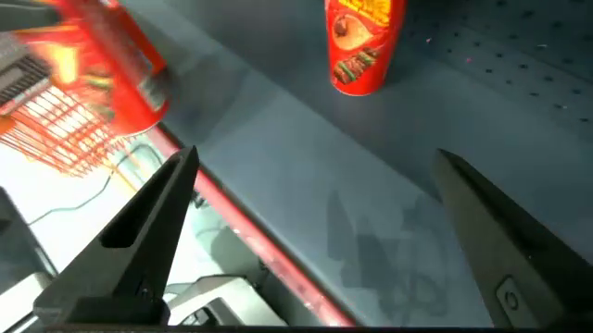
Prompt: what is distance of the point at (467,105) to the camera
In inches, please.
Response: It's roughly 14.3 in from the lens.

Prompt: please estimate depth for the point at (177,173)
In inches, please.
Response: Estimated at 3.9 in.

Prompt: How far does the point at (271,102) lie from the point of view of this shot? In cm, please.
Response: It's about 39.8 cm away.

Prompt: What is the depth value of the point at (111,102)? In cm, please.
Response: About 27.8 cm from the camera.

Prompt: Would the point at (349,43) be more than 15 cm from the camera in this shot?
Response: yes

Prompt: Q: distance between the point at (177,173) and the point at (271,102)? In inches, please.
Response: Around 12.2 in.

